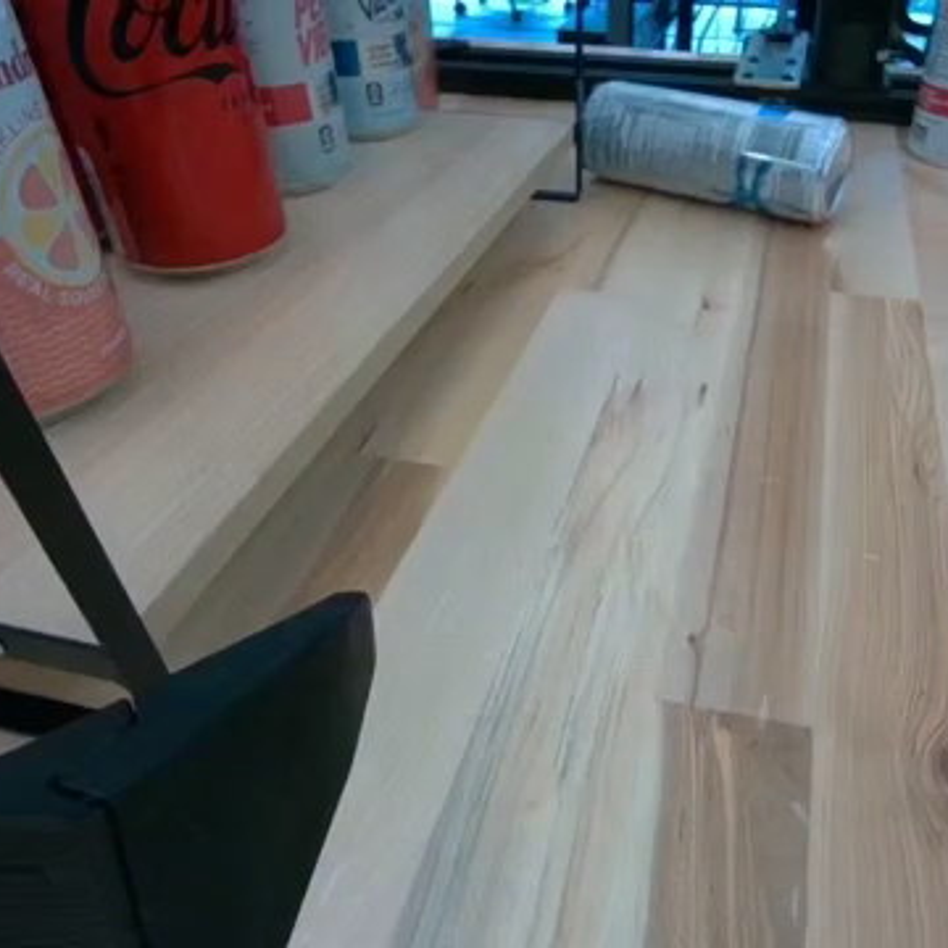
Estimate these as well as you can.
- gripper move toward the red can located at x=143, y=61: left by 16.3 cm, up by 9.2 cm, forward by 21.6 cm
